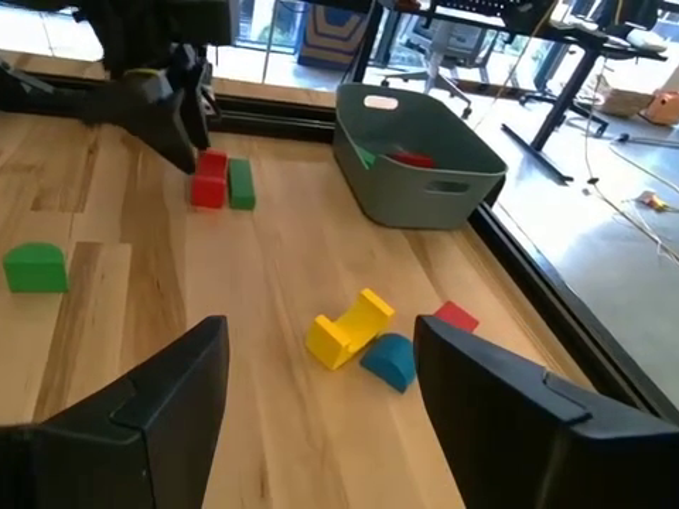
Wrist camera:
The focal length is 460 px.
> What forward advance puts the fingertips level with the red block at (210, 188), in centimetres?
33.2 centimetres
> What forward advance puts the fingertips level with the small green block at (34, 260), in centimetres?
19.3 centimetres
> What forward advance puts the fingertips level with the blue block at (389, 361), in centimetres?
17.9 centimetres
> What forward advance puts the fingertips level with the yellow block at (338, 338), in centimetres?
17.7 centimetres
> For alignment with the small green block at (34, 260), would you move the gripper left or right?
left
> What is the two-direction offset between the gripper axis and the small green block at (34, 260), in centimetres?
left: 17.9 centimetres / down: 5.7 centimetres
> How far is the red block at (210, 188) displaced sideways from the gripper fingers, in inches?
left: 3.2 inches
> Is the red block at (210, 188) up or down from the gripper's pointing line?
down
